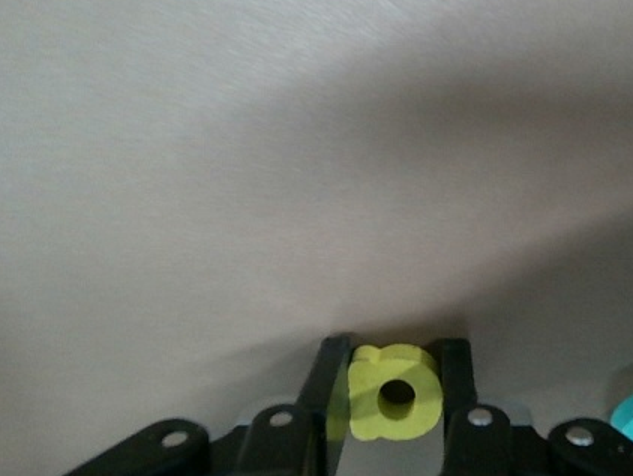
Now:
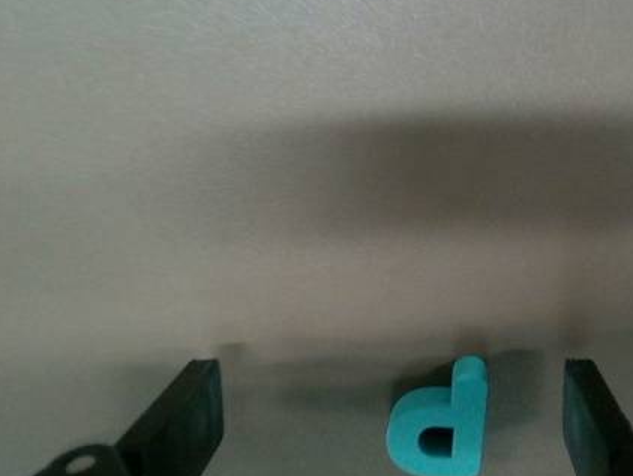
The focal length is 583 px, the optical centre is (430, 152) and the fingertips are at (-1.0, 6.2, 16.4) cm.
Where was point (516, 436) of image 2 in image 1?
out of view
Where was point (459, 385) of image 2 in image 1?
out of view
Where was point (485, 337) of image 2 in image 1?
out of view
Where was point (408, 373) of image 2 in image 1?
[619, 380]
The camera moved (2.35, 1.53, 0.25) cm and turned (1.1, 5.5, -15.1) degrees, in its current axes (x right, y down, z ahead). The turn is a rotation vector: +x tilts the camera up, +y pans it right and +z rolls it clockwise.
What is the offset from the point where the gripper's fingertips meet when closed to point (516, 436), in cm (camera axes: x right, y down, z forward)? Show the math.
Match in image 1: out of view, so can't triangulate
Estimated depth: about 15.9 cm
Right of the camera = (x - centre x) * depth / focal length = (516 - 430) * 15.9 / 583 = 2.3 cm
Down from the camera = (y - centre y) * depth / focal length = (436 - 152) * 15.9 / 583 = 7.7 cm
From the fingertips = (right, down, depth) - fingertips = (2.3, 7.7, 15.9) - (-1.0, 6.2, 16.4) = (3.3, 1.5, -0.5) cm
Between the fingers? maybe
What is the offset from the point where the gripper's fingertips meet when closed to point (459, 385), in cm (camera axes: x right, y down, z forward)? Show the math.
Match in image 1: out of view, so can't triangulate
Estimated depth: about 14.9 cm
Right of the camera = (x - centre x) * depth / focal length = (459 - 430) * 14.9 / 583 = 0.7 cm
Down from the camera = (y - centre y) * depth / focal length = (385 - 152) * 14.9 / 583 = 6.0 cm
From the fingertips = (right, down, depth) - fingertips = (0.7, 6.0, 14.9) - (-1.0, 6.2, 16.4) = (1.7, -0.2, -1.5) cm
Between the fingers? yes
